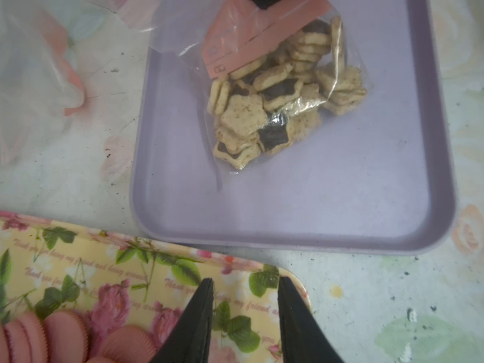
<question>Does the end effector need a leftward or rightward shift to align with the plastic bag located at (276, 63)? Use a full sentence.</question>
<answer>In the photo, the plastic bag located at (276, 63) is found to the right of the gripper.</answer>
<question>Which way is the floral yellow tray located at (43, 265), left or right of the gripper jaws? Use a full sentence.</question>
<answer>With the gripper as reference, the floral yellow tray located at (43, 265) sits to the left.</answer>
<question>How far should the hand move laterally to line up with the lilac tray located at (357, 191)? Use a full sentence.</question>
<answer>Taken left-right from the claw, the lilac tray located at (357, 191) is located 79 mm right.</answer>
<question>What is the remaining forward travel for the fingers to reach the lilac tray located at (357, 191)? Use a full sentence.</question>
<answer>Measured along the approach axis, the fingertips are short of the lilac tray located at (357, 191) by 63 mm.</answer>
<question>Tell me the along-axis distance from the gripper's tips to the plastic bag located at (276, 63). Use a full sentence.</question>
<answer>Along where the gripper points, the separation between its tips and the plastic bag located at (276, 63) is 90 mm.</answer>
<question>To point my fingers straight at the plastic bag located at (276, 63), up or down in my image? Use a full sentence.</question>
<answer>For the jaws to point directly at the plastic bag located at (276, 63), the camera frame direction is up.</answer>
